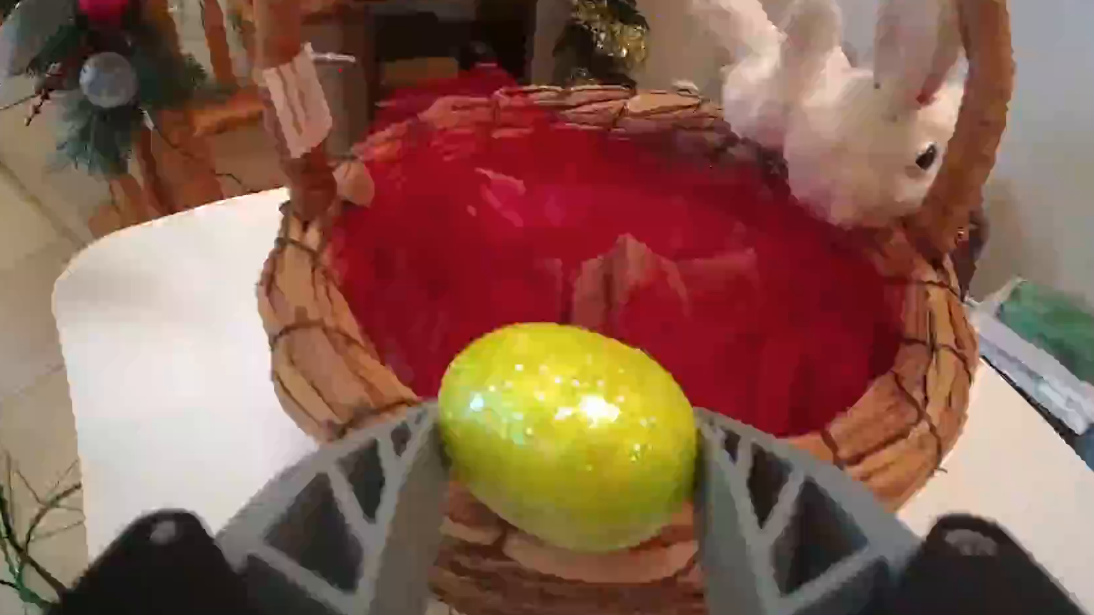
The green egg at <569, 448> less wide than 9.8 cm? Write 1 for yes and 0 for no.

1

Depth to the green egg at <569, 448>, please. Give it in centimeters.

about 9.3 cm

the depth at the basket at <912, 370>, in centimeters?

about 18.5 cm

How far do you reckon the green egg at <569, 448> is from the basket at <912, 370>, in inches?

about 5.5 in

